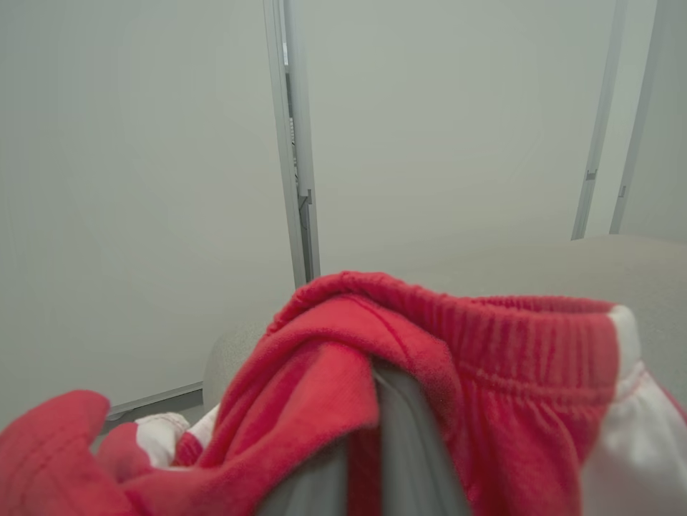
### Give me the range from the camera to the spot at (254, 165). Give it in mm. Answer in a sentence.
In camera coordinates, the spot at (254, 165) has a depth of 778 millimetres.

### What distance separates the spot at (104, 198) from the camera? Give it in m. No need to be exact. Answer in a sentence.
The spot at (104, 198) is at a depth of 0.68 metres.

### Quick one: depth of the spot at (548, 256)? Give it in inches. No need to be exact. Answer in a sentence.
The distance from the camera to the spot at (548, 256) is 28 inches.

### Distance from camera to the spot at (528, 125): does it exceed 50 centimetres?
Yes

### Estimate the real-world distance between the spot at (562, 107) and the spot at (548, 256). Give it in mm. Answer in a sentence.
The Euclidean distance from the spot at (562, 107) to the spot at (548, 256) measures 599 millimetres.

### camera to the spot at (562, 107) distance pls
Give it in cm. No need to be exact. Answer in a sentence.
The depth of the spot at (562, 107) is 104 centimetres.

